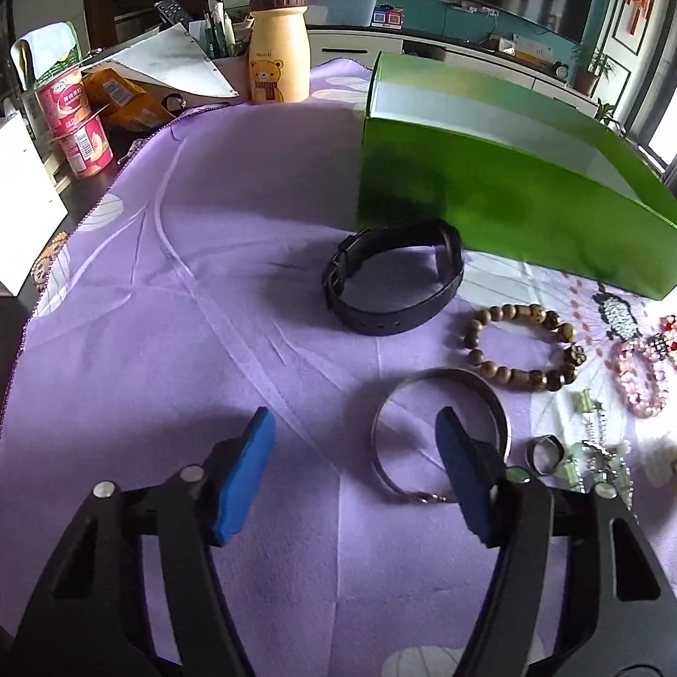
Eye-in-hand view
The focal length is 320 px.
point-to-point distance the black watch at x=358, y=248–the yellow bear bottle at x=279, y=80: 0.266 metres
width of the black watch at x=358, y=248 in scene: 0.064 metres
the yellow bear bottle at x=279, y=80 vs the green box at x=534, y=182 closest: The green box
